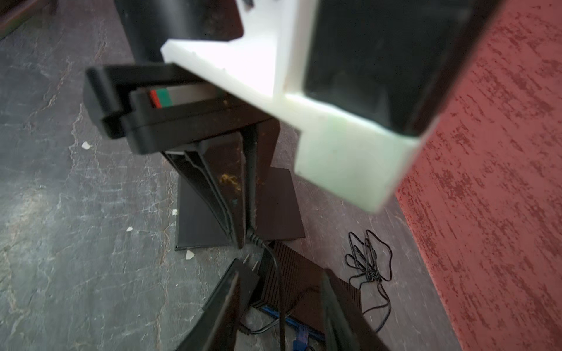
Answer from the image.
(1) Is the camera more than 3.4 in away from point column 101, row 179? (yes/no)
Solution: Yes
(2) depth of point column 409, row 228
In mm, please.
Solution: Roughly 487 mm from the viewpoint.
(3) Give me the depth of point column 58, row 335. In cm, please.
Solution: Roughly 14.7 cm from the viewpoint.
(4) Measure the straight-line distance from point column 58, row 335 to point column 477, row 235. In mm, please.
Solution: roughly 600 mm
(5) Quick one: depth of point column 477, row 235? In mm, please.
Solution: 382 mm, roughly.
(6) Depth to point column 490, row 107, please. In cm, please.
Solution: 40.4 cm, roughly.
